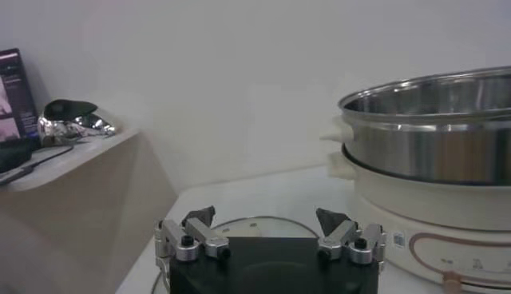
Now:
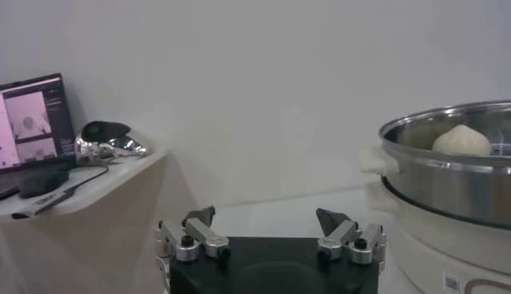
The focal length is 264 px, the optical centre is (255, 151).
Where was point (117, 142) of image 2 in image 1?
[84, 121]
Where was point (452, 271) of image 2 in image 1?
[399, 228]
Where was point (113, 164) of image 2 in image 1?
[80, 143]
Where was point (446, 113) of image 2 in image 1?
[403, 85]
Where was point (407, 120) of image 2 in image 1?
[367, 93]
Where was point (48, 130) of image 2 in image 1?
[8, 110]
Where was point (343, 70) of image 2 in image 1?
[314, 46]
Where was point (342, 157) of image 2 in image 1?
[313, 134]
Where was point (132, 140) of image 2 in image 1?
[100, 119]
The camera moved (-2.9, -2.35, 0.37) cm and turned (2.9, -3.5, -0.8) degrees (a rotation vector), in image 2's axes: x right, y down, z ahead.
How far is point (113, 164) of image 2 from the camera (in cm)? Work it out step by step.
Match in image 1: (80, 143)
Lens distortion: small
Without the rotation = (80, 143) rotated by (-2.9, 3.5, 0.8) degrees = (102, 154)
Parallax in x = 102 - 113 = -11 px
Pixels from centre = 102 - 255 = -153 px
Depth = (focal length * move right - pixels from centre * move ahead) / parallax = (264 * (-2.9) - (-153) * 0.37) / (-11) = (-765.6 - (-56.61)) / (-11) = -708.99 / (-11) = 64.5 cm
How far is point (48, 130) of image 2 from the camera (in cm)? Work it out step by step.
Match in image 1: (8, 110)
Lens distortion: small
Without the rotation = (8, 110) rotated by (-2.9, 3.5, 0.8) degrees = (39, 122)
Parallax in x = 39 - 48 = -9 px, too small to triangulate
Depth ~ 74.0 cm
